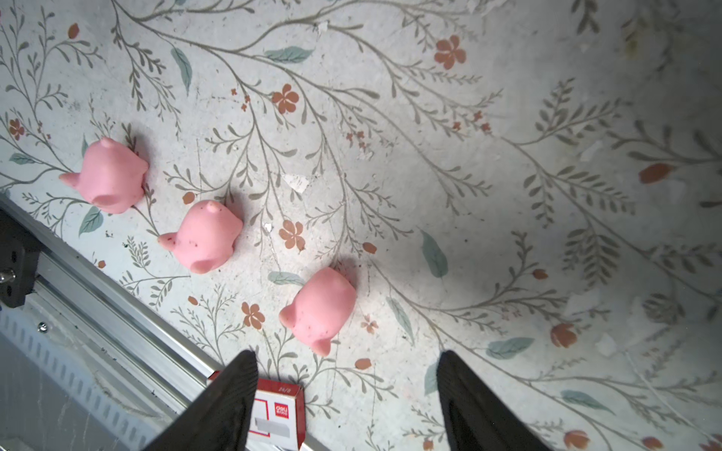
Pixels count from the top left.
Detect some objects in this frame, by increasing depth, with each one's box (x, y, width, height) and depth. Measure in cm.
pink pig toy: [279, 268, 77, 89], 13.3 cm
pink pig toy: [158, 201, 85, 73], 14.4 cm
pink pig toy: [59, 137, 90, 77], 15.7 cm
red and white box: [248, 379, 58, 72], 16.9 cm

